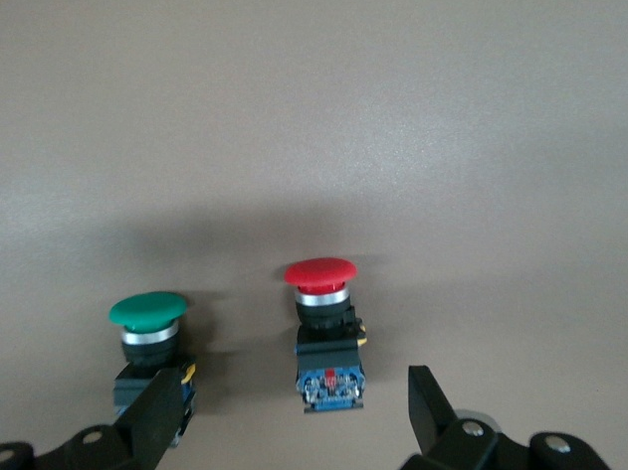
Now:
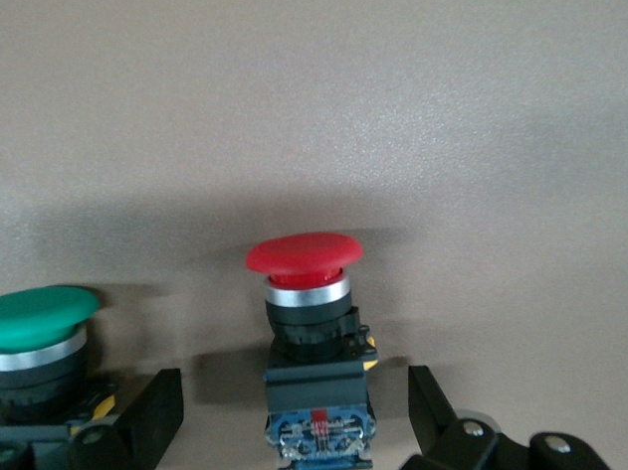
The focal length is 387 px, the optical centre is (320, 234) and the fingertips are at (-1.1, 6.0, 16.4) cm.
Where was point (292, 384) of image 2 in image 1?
[312, 354]
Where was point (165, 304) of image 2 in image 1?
[227, 305]
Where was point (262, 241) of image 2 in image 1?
[292, 263]
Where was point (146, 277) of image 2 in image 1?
[215, 286]
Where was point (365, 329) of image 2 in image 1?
[359, 320]
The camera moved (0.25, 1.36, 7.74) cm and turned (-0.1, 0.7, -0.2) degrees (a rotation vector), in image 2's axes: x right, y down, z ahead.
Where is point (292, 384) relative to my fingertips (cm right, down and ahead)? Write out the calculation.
In image 1: (312, 354)
Lens distortion: small
With the camera's turn undone = (312, 354) rotated by (0.1, -0.7, 0.2) degrees = (307, 353)
Disparity in y = 353 - 384 = -31 px
Pixels from centre = 353 - 234 = 119 px
Depth = (focal length * move down - pixels from centre * move ahead) / disparity = (387 * 1.36 - 119 * 7.74) / (-31) = (526.32 - 921.06) / (-31) = -394.74 / (-31) = 12.7 cm
Right of the camera = (x - centre x) * depth / focal length = (292 - 320) * 12.7 / 387 = -0.9 cm
Down from the camera = (y - centre y) * depth / focal length = (384 - 234) * 12.7 / 387 = 4.9 cm
From the fingertips = (right, down, depth) - fingertips = (-0.9, 4.9, 12.7) - (-1.1, 6.0, 16.4) = (0.2, -1.1, -3.7) cm
Between the fingers? maybe
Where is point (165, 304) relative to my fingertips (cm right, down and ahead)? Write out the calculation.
In image 1: (227, 305)
Lens distortion: small
With the camera's turn undone = (227, 305) rotated by (0.1, -0.7, 0.2) degrees = (222, 304)
Disparity in x = 222 - 165 = 57 px
Pixels from centre = 222 - 320 = -98 px
Depth = (focal length * move right - pixels from centre * move ahead) / disparity = (387 * 0.25 - (-98) * 7.74) / 57 = (96.75 - (-758.52)) / 57 = 855.27 / 57 = 15.0 cm
Right of the camera = (x - centre x) * depth / focal length = (165 - 320) * 15.0 / 387 = -6.0 cm
Down from the camera = (y - centre y) * depth / focal length = (304 - 234) * 15.0 / 387 = 2.7 cm
From the fingertips = (right, down, depth) - fingertips = (-6.0, 2.7, 15.0) - (-1.1, 6.0, 16.4) = (-4.9, -3.3, -1.4) cm
Between the fingers? no
